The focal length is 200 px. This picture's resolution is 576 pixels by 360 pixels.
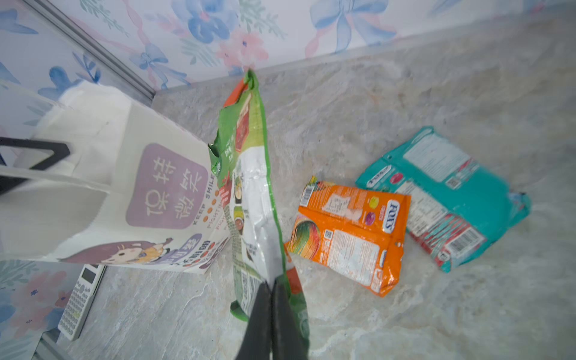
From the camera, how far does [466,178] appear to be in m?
0.269

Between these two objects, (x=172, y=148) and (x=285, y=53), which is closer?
(x=172, y=148)

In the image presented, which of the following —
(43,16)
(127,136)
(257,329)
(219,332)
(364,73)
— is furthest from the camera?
(43,16)

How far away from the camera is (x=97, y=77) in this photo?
2.027ft

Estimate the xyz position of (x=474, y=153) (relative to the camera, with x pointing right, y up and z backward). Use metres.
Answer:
(0.297, 0.038, -0.300)

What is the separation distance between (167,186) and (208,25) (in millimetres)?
453

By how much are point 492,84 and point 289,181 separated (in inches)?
14.10

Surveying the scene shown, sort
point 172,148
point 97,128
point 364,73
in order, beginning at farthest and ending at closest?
point 364,73
point 97,128
point 172,148

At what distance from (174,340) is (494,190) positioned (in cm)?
54.9

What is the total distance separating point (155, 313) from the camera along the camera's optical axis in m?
0.411

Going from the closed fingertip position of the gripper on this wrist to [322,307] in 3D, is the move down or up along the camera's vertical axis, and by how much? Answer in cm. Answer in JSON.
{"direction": "down", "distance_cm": 12.7}

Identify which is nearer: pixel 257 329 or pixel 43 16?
pixel 257 329

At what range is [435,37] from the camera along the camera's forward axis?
384 millimetres

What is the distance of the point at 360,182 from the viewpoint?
0.332 metres

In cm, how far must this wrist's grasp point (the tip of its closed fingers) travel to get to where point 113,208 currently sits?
14.8

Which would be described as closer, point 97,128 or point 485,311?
point 485,311

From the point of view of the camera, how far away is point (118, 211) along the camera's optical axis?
165mm

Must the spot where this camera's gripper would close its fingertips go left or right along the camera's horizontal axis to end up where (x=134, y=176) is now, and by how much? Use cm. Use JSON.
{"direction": "left", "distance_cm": 11.9}

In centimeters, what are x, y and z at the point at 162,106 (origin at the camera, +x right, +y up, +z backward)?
(-36.6, 22.2, -65.7)

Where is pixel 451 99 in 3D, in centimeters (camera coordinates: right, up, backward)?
(29.6, 12.6, -33.7)

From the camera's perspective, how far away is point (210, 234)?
29.1 centimetres

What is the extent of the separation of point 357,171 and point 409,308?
0.196 metres

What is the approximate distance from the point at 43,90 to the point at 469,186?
0.917m

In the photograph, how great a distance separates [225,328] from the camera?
0.347 m

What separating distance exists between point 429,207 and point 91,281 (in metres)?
0.732

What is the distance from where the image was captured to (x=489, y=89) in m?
0.322

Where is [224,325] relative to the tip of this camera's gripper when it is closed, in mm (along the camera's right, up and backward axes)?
(-88, -183, -253)
